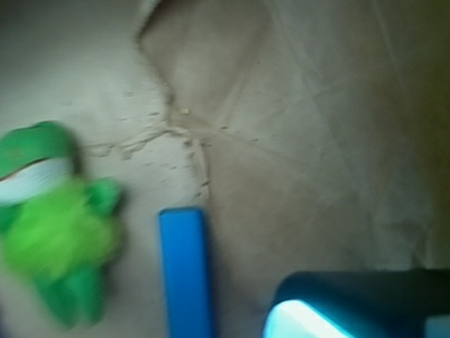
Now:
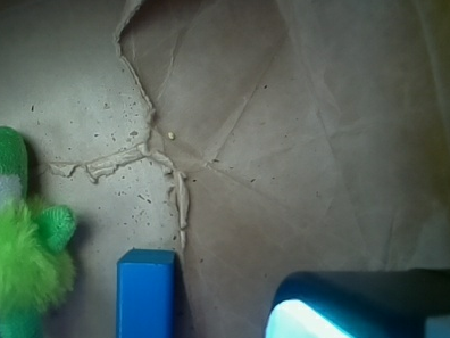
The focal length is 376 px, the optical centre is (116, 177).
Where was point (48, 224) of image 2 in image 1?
[98, 193]
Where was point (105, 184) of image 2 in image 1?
[136, 158]
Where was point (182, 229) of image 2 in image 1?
[205, 184]
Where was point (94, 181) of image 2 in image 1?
[127, 157]
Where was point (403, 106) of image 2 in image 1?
[369, 64]
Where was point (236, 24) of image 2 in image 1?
[228, 15]
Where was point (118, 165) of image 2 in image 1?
[146, 141]
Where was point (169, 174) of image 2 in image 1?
[189, 143]
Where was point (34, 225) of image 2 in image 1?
[87, 195]
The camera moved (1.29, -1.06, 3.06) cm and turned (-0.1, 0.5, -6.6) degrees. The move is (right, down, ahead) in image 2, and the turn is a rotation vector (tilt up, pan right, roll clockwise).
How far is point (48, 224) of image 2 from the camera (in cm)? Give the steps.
In image 1: (98, 193)
Lens distortion: small
Without the rotation = (98, 193) rotated by (0.1, -0.5, 6.6) degrees = (93, 190)
Parallax in x = 93 − 48 = 45 px
Pixels from centre = 93 − 116 = -23 px
Depth = (focal length × move right − pixels from centre × move ahead) / parallax = (376 × 1.29 − (-23) × 3.06) / 45 = (485.04 − (-70.38)) / 45 = 555.42 / 45 = 12.3 cm
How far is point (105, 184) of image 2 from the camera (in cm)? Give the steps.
In image 1: (136, 158)
Lens distortion: small
Without the rotation = (136, 158) rotated by (0.1, -0.5, 6.6) degrees = (135, 160)
Parallax in x = 135 − 105 = 30 px
Pixels from centre = 135 − 116 = 19 px
Depth = (focal length × move right − pixels from centre × move ahead) / parallax = (376 × 1.29 − 19 × 3.06) / 30 = (485.04 − 58.14) / 30 = 426.9 / 30 = 14.2 cm
